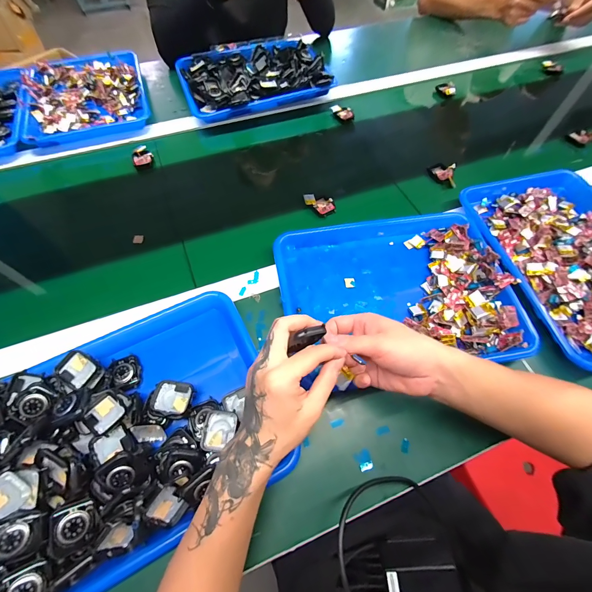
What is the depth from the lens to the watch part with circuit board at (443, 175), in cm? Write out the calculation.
Opposite edges: (427, 170), (455, 170)
Actual size parallel to the image plane: about 5.6 cm
Size in the image = 455 - 427 = 28 px
Focal length: about 290 px
Distance from the camera = focal length * actual size / size in the image = 290 * 5.6 / 28 = 58.0 cm
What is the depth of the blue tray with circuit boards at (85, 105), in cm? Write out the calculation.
Opposite edges: (20, 110), (145, 86)
Actual size parallel to the image plane: about 29.0 cm
Size in the image = sqrt((145 - 20)^2 + (110 - 86)^2) = 127 px
Distance from the camera = focal length * actual size / size in the image = 290 * 29.0 / 127 = 66.2 cm
